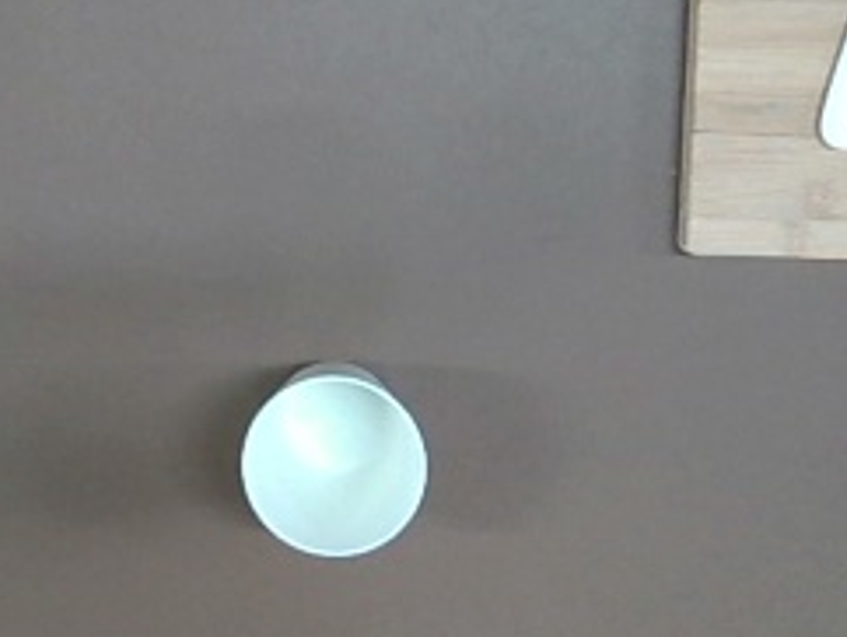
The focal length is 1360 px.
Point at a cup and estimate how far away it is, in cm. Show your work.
Position in the image: (337, 449)
Edges: (270, 529), (396, 403)
Size in pixels = sqrt((396 - 270)^2 + (529 - 403)^2) = 178 px
Actual size ≈ 7.9 cm
Distance from the camera = focal length * actual size / size in pixels = 1360 * 7.9 / 178 = 60.4 cm
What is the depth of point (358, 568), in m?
0.648
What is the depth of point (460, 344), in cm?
63.3
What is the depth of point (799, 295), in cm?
62.2
